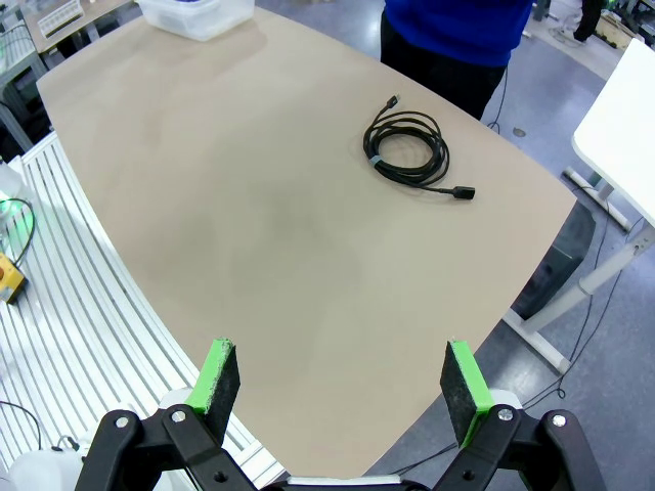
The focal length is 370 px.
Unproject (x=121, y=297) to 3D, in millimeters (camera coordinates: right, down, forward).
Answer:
(-380, 80, 601)

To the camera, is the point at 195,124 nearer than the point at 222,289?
No

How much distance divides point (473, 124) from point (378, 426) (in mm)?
510

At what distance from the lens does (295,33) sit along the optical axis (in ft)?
2.409

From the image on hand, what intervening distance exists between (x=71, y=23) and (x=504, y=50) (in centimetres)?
190.4

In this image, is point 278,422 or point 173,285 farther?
point 173,285

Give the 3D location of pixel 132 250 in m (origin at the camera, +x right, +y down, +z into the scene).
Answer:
(-0.282, -0.005, 0.480)

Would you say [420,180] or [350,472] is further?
[420,180]

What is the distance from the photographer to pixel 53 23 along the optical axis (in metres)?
1.212

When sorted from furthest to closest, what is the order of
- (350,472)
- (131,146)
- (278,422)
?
(131,146) → (278,422) → (350,472)

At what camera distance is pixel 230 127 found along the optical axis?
58.8 cm

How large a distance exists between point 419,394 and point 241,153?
430mm

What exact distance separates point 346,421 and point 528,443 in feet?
1.072

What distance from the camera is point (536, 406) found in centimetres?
114.4

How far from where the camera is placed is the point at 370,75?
0.653 metres

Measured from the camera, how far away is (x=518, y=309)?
1319mm

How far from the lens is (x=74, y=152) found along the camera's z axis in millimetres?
579

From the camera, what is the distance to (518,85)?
6.744ft

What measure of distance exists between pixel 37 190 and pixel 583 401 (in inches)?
76.21

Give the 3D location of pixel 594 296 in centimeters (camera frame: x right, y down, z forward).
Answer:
(116.7, 18.9, 134.0)

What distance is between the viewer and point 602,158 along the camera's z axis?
23.11 inches

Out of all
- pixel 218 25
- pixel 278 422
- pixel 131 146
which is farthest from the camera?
pixel 218 25

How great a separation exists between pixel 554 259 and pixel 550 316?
19.8 cm
